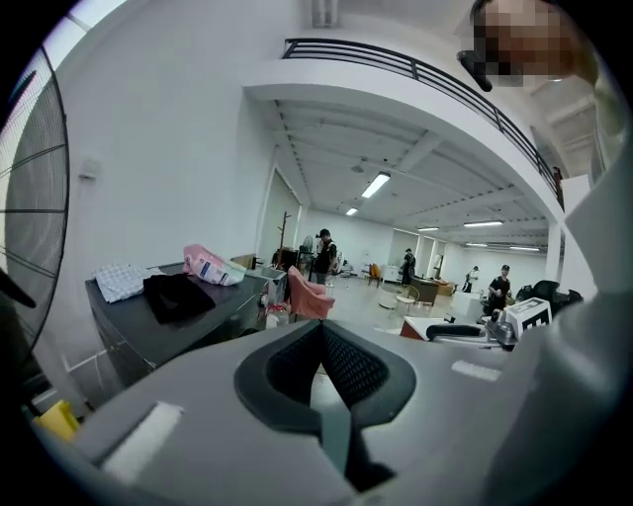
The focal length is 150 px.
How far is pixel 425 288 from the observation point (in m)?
3.802

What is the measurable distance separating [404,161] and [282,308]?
8.504ft

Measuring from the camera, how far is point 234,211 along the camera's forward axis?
1412 millimetres

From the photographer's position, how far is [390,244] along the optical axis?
4.546m

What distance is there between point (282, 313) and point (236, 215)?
1174mm

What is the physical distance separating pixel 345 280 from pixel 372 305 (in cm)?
152.0

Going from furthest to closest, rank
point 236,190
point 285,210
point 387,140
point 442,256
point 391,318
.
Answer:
point 442,256
point 285,210
point 391,318
point 387,140
point 236,190

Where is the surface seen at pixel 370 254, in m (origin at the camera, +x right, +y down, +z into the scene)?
(1.638, 0.133, 4.616)

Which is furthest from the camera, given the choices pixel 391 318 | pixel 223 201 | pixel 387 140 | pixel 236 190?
pixel 391 318

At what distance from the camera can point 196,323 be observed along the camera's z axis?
10.66 inches

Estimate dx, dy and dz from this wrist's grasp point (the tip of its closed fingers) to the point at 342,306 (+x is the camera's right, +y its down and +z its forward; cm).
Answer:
(49.7, 116.1, 294.6)

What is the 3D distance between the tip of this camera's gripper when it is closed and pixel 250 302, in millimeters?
460

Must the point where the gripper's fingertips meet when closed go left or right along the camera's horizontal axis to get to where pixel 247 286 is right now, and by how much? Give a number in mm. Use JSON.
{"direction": "left", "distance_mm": 304}

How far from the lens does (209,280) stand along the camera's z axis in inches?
19.13

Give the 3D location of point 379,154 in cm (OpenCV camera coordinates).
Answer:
(92.1, -146.9, 196.4)

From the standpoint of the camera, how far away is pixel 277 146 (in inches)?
77.02

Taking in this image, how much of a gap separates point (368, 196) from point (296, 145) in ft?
5.958

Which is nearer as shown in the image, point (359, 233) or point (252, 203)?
point (252, 203)

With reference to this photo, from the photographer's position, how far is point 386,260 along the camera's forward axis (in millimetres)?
4590

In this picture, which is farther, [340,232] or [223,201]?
[340,232]

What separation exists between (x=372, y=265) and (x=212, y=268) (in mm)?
4653

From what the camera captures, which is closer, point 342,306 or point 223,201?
point 223,201

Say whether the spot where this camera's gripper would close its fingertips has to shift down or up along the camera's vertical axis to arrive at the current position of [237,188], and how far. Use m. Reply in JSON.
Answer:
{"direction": "up", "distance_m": 0.693}

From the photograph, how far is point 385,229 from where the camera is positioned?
14.859 feet

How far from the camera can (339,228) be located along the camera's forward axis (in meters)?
4.753

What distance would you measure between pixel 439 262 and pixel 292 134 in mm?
5553

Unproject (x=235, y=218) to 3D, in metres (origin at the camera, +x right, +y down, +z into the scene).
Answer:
(-0.891, -0.338, 1.461)
